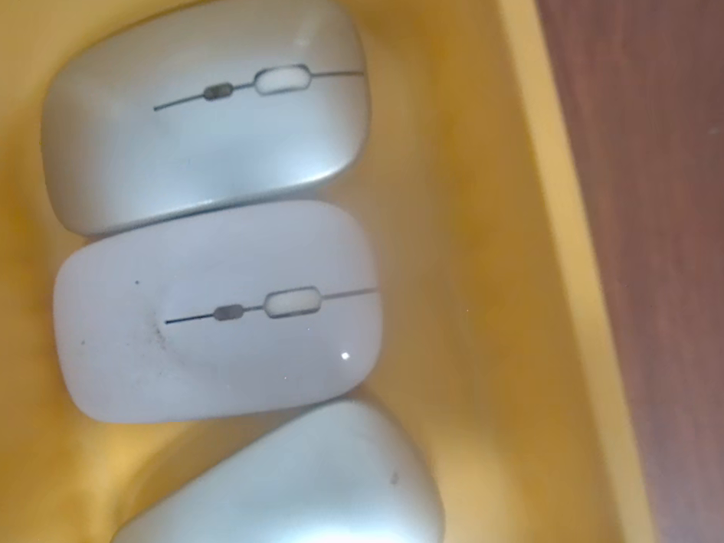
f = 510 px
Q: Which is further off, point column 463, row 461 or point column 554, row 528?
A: point column 463, row 461
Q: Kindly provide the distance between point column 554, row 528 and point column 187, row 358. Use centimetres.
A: 10.6
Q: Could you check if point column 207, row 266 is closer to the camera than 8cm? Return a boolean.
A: False
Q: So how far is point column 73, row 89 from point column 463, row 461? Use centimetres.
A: 16.4
